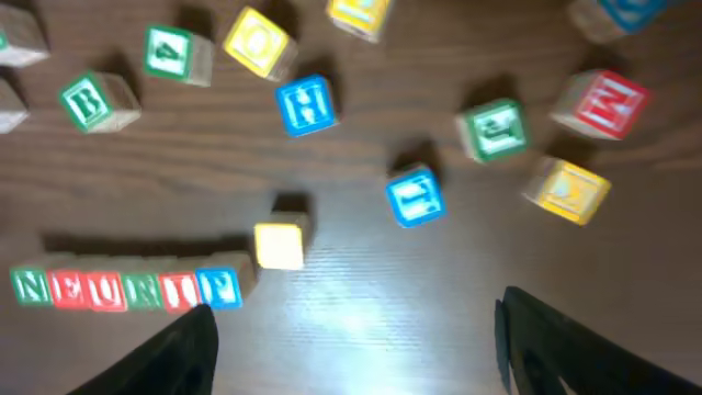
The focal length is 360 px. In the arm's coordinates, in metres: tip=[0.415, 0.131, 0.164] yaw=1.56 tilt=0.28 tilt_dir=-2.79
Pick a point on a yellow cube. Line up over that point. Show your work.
Yellow cube: pixel (568, 190)
Where the gripper would land: (372, 205)
Error right in the image ≈ 0.120 m
Error up in the image ≈ 0.019 m
Image right, in the arm's axes = (cos(yaw), sin(yaw)) = (cos(1.56), sin(1.56)) = (0.011, 1.000)
Image up, in the arm's axes = (-sin(yaw), cos(yaw)) = (-1.000, 0.011)
Move = error right × image right + error up × image up = 0.120 × (0.011, 1.000) + 0.019 × (-1.000, 0.011) = (-0.018, 0.120) m
Target = tip + move = (0.415, 0.131) + (-0.018, 0.120) = (0.397, 0.251) m
Distance to move = √((-0.018)² + 0.120²) = 0.121 m
Lined up before moving (within 0.02 m)? 0.121 ≥ 0.02, so no
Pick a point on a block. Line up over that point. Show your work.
Block: pixel (179, 53)
Where the gripper would land: (372, 205)
Error right in the image ≈ -0.120 m
Error up in the image ≈ 0.102 m
Image right, in the arm's axes = (cos(yaw), sin(yaw)) = (cos(1.56), sin(1.56)) = (0.011, 1.000)
Image up, in the arm's axes = (-sin(yaw), cos(yaw)) = (-1.000, 0.011)
Move = error right × image right + error up × image up = -0.120 × (0.011, 1.000) + 0.102 × (-1.000, 0.011) = (-0.103, -0.119) m
Target = tip + move = (0.415, 0.131) + (-0.103, -0.119) = (0.312, 0.012) m
Distance to move = √((-0.103)² + (-0.119)²) = 0.157 m
Lined up before moving (within 0.02 m)? 0.157 ≥ 0.02, so no
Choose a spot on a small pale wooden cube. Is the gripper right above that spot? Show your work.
Small pale wooden cube: pixel (23, 44)
Where the gripper would land: (372, 205)
Error right in the image ≈ -0.238 m
Error up in the image ≈ 0.111 m
Image right, in the arm's axes = (cos(yaw), sin(yaw)) = (cos(1.56), sin(1.56)) = (0.011, 1.000)
Image up, in the arm's axes = (-sin(yaw), cos(yaw)) = (-1.000, 0.011)
Move = error right × image right + error up × image up = -0.238 × (0.011, 1.000) + 0.111 × (-1.000, 0.011) = (-0.114, -0.237) m
Target = tip + move = (0.415, 0.131) + (-0.114, -0.237) = (0.301, -0.106) m
Distance to move = √((-0.114)² + (-0.237)²) = 0.263 m
Lined up (within 0.02 m)? 0.263 ≥ 0.02, so no
